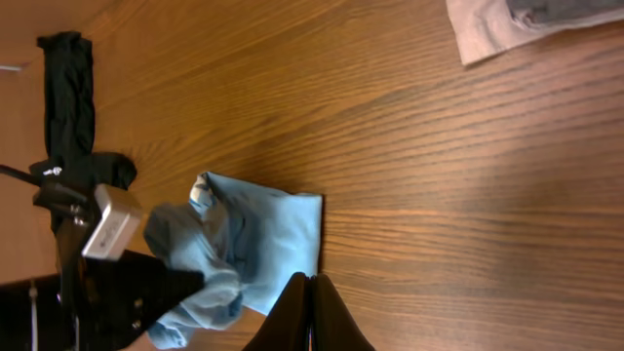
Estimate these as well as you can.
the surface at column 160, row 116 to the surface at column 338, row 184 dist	0.338 meters.
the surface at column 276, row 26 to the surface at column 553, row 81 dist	0.286 meters.
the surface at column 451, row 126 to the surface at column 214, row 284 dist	0.267 meters.
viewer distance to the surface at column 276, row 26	0.379 meters.
